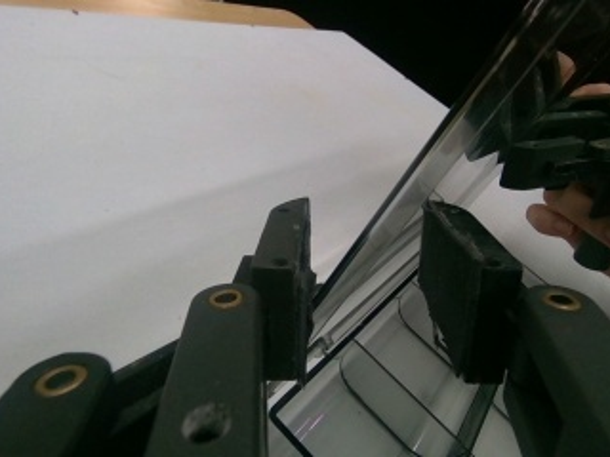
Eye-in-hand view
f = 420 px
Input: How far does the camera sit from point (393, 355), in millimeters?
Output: About 206 millimeters
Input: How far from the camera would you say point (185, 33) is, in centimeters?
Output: About 39.1 centimeters
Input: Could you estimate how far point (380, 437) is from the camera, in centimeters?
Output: About 17.1 centimeters
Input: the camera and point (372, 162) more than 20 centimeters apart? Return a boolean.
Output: True
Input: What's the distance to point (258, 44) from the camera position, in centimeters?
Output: About 44.6 centimeters
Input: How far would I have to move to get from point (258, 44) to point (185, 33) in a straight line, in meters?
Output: About 0.084 meters
